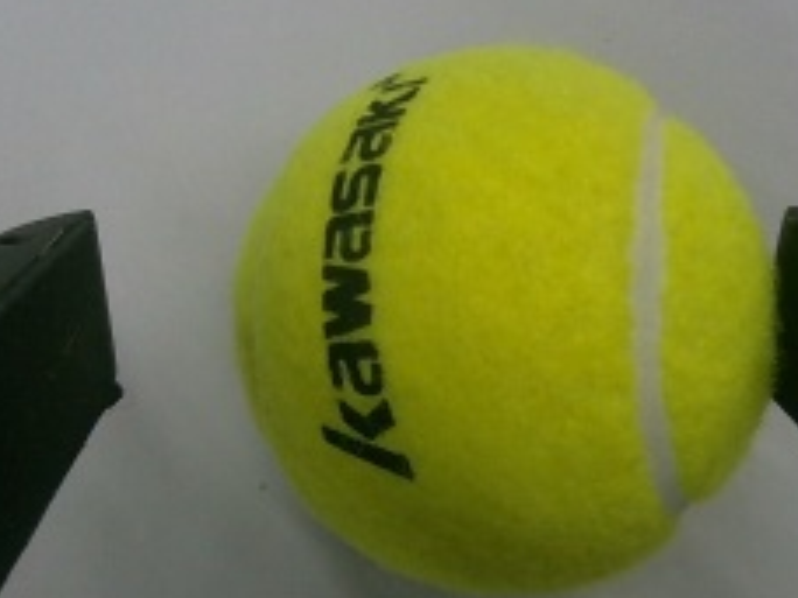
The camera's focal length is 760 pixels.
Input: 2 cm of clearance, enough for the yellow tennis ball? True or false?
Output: false
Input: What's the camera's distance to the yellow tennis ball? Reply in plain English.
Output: Seen from the camera, the yellow tennis ball lies at a depth of 6.9 cm.
